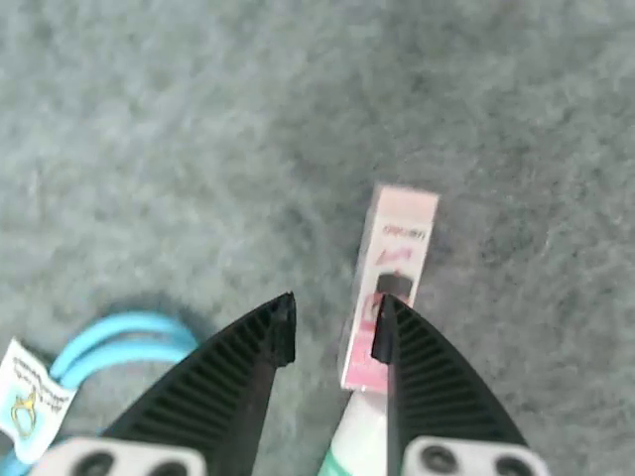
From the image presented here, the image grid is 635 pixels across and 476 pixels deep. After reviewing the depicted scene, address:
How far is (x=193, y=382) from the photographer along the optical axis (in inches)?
3.64

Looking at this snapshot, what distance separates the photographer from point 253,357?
0.103 meters

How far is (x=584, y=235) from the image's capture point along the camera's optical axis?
13.1 cm

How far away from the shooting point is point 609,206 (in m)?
0.129

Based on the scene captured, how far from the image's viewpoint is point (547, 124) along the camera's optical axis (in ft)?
0.409

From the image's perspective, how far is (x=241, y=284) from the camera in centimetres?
13.8

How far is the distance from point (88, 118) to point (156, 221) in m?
0.035

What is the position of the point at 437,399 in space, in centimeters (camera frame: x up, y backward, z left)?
(-3.2, -9.0, -2.2)

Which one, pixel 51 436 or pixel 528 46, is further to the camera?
pixel 51 436

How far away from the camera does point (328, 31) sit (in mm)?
122

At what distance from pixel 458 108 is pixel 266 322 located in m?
0.079

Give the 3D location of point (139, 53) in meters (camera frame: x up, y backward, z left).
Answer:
(0.052, -0.126, 0.053)

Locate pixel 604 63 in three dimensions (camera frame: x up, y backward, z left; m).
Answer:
(0.047, -0.121, -0.075)

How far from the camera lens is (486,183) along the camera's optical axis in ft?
0.422

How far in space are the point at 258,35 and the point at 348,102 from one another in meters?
0.031

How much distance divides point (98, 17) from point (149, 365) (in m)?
0.105

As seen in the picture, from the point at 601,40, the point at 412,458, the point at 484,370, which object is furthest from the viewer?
the point at 484,370

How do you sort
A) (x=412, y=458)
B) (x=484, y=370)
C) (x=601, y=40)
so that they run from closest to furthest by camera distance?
(x=412, y=458) → (x=601, y=40) → (x=484, y=370)

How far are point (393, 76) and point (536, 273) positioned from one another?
2.80 inches

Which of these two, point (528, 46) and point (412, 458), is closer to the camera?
point (412, 458)

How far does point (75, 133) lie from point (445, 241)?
0.114 m

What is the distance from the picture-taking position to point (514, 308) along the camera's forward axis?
0.136 metres
